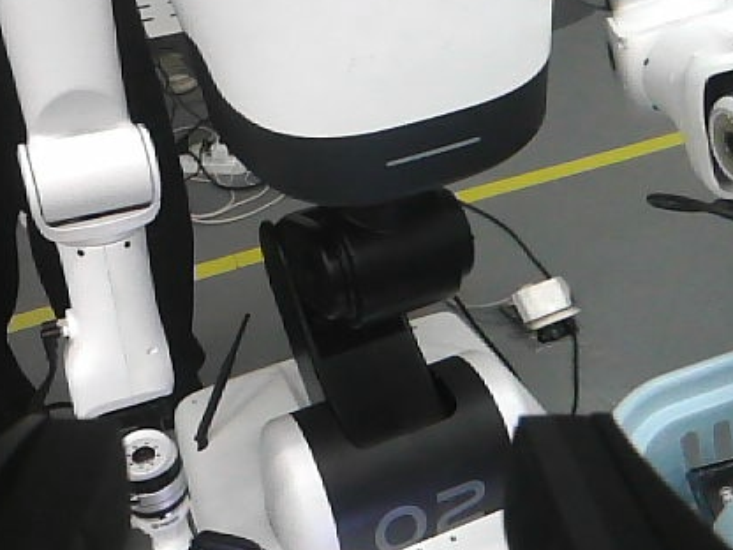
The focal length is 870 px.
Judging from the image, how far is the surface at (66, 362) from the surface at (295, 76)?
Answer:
32.9 centimeters
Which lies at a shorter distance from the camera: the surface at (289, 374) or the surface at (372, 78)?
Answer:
the surface at (372, 78)
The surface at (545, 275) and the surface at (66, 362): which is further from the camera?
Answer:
the surface at (545, 275)
